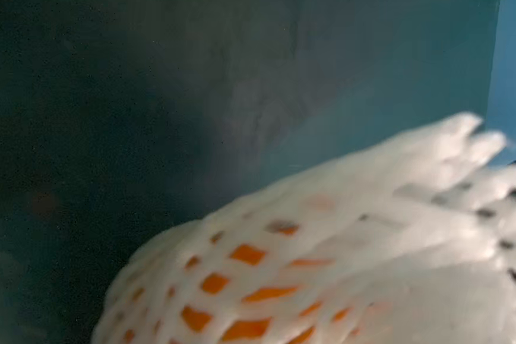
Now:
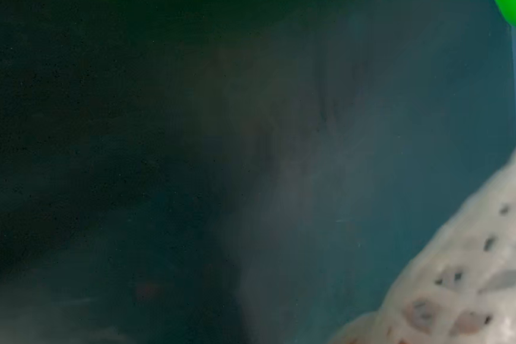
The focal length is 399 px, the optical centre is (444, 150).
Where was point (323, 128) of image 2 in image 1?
[290, 57]
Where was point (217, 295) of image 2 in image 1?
[136, 223]
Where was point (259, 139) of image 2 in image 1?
[213, 52]
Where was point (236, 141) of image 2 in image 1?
[183, 47]
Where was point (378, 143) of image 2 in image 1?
[347, 89]
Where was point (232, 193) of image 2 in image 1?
[171, 107]
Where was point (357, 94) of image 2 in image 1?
[333, 28]
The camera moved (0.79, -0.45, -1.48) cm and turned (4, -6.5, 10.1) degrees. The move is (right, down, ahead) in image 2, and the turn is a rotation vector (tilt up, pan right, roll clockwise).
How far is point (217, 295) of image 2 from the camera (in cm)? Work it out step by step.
In image 1: (136, 223)
Lens distortion: small, but non-square pixels can throw off triangulation
Estimated depth ≈ 14.0 cm
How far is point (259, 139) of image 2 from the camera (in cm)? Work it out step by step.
In image 1: (213, 52)
Lens distortion: small, but non-square pixels can throw off triangulation
Estimated depth ≈ 15.2 cm
